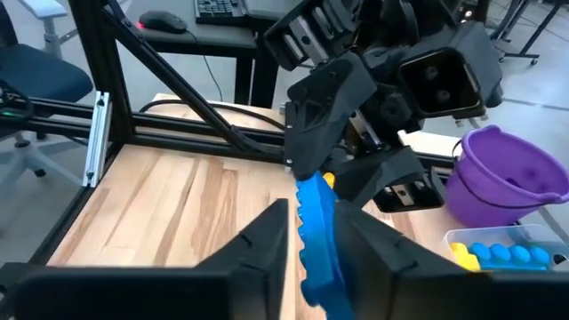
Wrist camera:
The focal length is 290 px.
Point column 436, row 184 and point column 555, row 250: which of them is farther from the lens?
As for point column 436, row 184 and point column 555, row 250, the farther away is point column 555, row 250.
Which one is deeper in the image, point column 203, row 13 or point column 332, row 52?
Of point column 332, row 52 and point column 203, row 13, the more distant from the viewpoint is point column 203, row 13.
How far is point column 158, row 220 from me, looking through this camera in cm?
The camera sees point column 158, row 220 at a depth of 43.1 cm.
